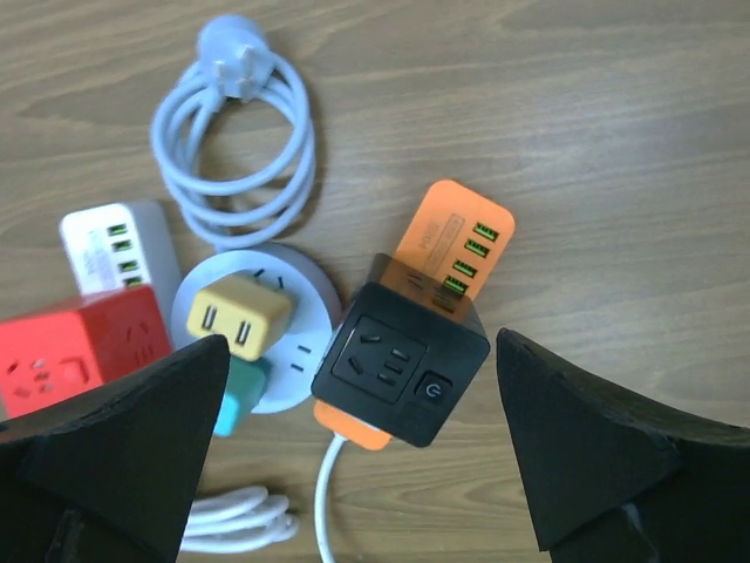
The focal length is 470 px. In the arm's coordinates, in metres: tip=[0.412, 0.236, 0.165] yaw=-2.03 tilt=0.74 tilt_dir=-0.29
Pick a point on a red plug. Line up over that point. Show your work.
Red plug: pixel (66, 348)
Going straight down, the gripper lands at: (380, 316)
Error right in the picture: about -0.152 m
Error up in the picture: about -0.019 m
Picture right, in the arm's axes = (cos(yaw), sin(yaw)) = (cos(-2.03), sin(-2.03)) = (-0.443, -0.896)
Picture up, in the arm's axes = (-sin(yaw), cos(yaw)) = (0.896, -0.443)
Move = error right * picture right + error up * picture up = -0.152 * (-0.443, -0.896) + (-0.019) * (0.896, -0.443) = (0.050, 0.145) m
Goal = tip + move = (0.412, 0.236) + (0.050, 0.145) = (0.462, 0.381) m
Length of the move = sqrt(0.050^2 + 0.145^2) = 0.153 m
Lined up before the move (within 0.02 m)? 0.153 >= 0.02, so no
